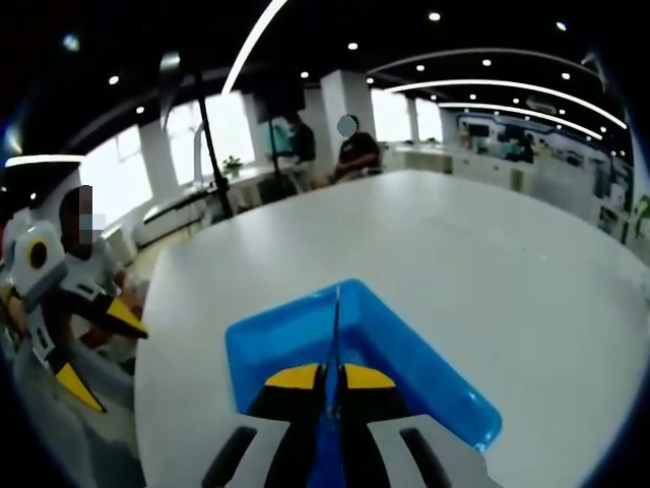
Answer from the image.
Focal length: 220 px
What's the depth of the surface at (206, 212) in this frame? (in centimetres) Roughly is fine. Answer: It's about 197 cm away.
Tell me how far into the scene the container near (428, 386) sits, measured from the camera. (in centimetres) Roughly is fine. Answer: 12 cm from the camera.
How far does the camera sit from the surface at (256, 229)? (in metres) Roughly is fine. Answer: Its depth is about 0.50 m.
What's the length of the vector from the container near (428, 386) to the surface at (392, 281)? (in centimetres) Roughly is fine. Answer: It comes to 16 cm.
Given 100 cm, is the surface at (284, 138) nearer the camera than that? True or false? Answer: False
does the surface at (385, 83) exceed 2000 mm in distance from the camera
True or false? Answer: True
